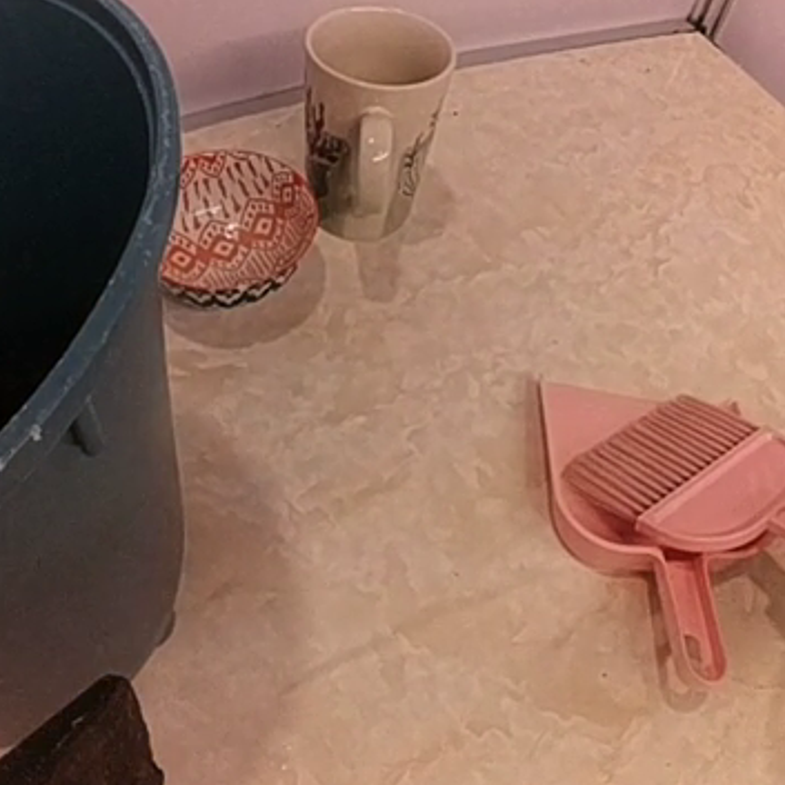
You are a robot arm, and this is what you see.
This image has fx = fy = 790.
The left/right gap between the gripper fingers and the pink brush located at <703, 479> measures 5.1 inches right.
To grasp the pink dustpan located at <581, 416>, the jaws have to slide right.
The approach depth from the fingertips to the pink brush located at <703, 479> is about 10.9 inches.
